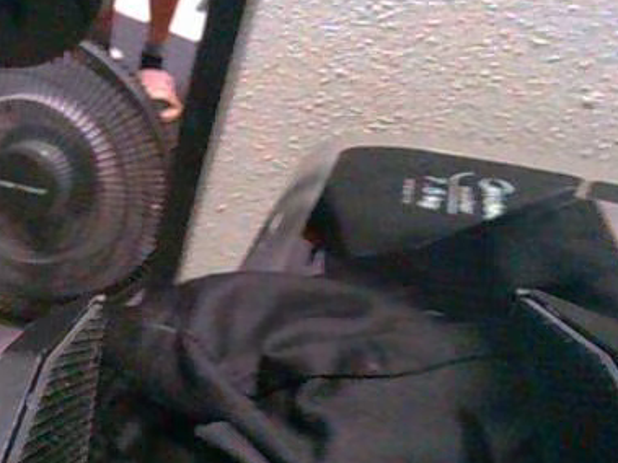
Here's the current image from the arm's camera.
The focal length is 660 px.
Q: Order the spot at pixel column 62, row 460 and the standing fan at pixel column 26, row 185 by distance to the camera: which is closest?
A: The spot at pixel column 62, row 460
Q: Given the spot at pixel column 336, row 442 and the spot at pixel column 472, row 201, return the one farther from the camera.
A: The spot at pixel column 472, row 201
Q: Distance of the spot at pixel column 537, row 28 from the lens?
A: 17.1 in
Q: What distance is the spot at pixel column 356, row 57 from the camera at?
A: 18.0 in
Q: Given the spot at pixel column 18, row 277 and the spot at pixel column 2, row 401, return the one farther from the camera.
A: The spot at pixel column 18, row 277
